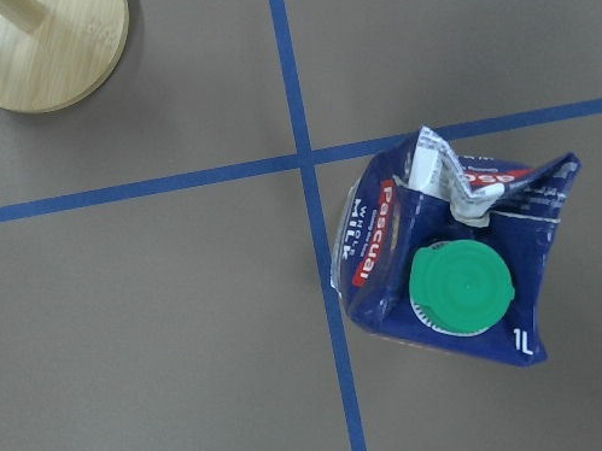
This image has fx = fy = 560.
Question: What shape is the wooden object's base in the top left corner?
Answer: Round, like a disc

Question: Quick one: depth of the green cap at (459, 287)? Tell me briefly.
Answer: Approximately 18.6cm.

Question: how far away is the milk carton at (456, 256) from the camera in this shot
Answer in a sentence.
Answer: The camera is 18.7cm from the milk carton at (456, 256).

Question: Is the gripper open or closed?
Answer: The gripper isn't visible in this photo, so it can't be told.

Question: distance camera the point at (183, 441)
Answer in a sentence.
Answer: I'd estimate 37.9cm.

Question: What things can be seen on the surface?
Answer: A milk carton, a round wooden object and blue lines

